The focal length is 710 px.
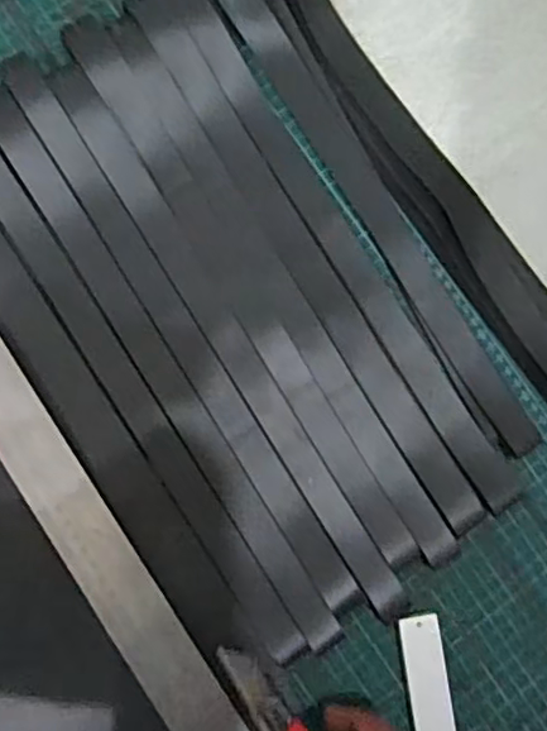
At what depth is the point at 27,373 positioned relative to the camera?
17.31 inches

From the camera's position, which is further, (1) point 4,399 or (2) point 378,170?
(2) point 378,170

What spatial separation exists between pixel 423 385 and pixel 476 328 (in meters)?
0.054

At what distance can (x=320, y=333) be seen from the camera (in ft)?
1.517

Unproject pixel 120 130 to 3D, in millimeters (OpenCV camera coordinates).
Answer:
(-97, -149, 452)

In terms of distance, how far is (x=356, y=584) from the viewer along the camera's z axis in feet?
1.469

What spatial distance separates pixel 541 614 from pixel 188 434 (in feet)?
0.850

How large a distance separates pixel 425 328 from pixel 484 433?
0.259ft

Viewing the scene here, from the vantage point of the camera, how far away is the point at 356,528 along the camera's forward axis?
1.487 feet

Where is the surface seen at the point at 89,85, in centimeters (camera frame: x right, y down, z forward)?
(-11.6, -17.7, 44.8)

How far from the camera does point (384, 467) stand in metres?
0.460

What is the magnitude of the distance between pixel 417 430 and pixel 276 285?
13.2 cm

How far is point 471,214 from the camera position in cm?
48.4

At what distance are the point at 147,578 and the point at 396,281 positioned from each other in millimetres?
247

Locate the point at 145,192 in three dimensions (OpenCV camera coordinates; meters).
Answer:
(-0.082, -0.110, 0.455)

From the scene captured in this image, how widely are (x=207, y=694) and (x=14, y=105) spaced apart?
38.0 cm

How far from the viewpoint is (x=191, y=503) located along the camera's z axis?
45.0 cm

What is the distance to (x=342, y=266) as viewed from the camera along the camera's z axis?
0.468m

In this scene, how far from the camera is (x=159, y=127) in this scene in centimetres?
45.5
